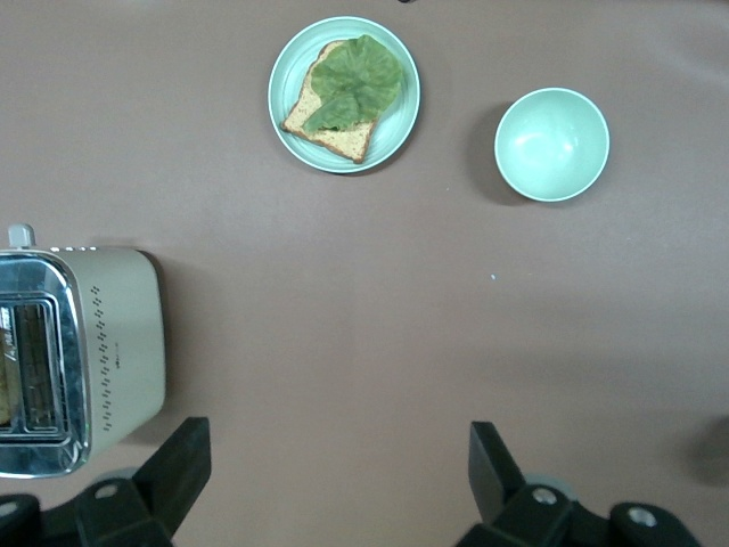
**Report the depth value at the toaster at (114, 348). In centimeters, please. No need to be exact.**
Roughly 52 cm from the viewpoint.

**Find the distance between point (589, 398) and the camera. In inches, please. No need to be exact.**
Maybe 24 in.

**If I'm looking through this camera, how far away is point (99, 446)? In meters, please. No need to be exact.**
Its depth is about 0.50 m.

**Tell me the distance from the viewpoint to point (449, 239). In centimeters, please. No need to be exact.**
Roughly 60 cm.

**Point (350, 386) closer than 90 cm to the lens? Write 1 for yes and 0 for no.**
1

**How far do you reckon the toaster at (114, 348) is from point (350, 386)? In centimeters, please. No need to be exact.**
Around 30 cm, point to point.

